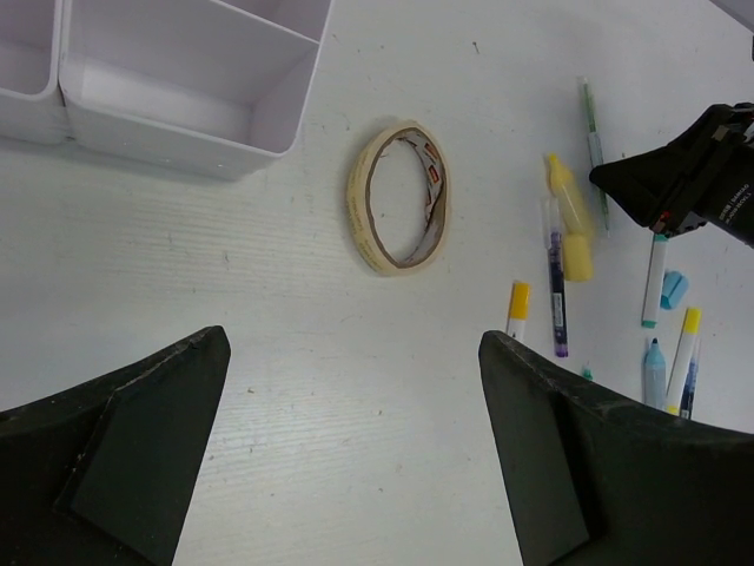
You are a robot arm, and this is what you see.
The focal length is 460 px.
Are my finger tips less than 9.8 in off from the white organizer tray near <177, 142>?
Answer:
yes
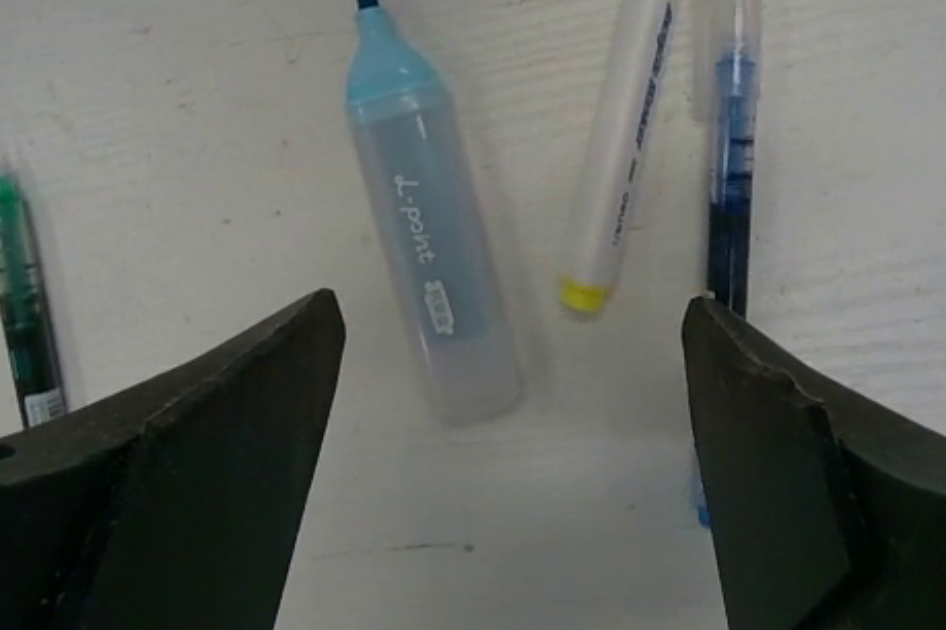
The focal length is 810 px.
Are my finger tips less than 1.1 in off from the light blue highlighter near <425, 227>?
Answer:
no
